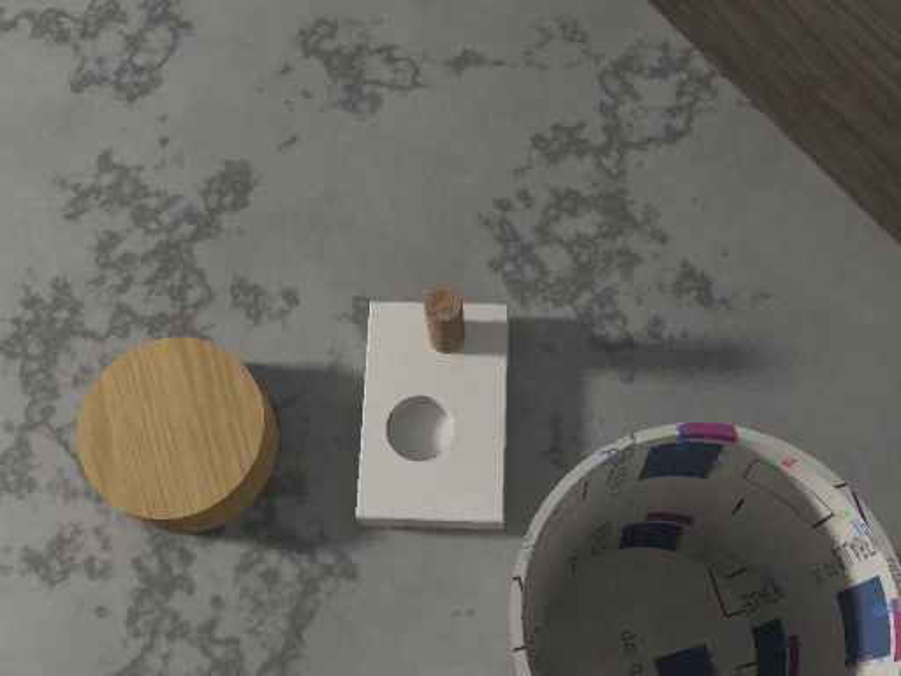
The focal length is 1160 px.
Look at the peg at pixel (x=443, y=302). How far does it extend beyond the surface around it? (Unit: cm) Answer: 2.9
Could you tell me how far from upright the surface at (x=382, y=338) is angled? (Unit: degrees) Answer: 90
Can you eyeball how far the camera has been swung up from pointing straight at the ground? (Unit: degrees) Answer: 20
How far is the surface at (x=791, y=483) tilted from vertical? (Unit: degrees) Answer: 2
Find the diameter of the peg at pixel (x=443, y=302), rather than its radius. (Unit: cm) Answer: 1.1
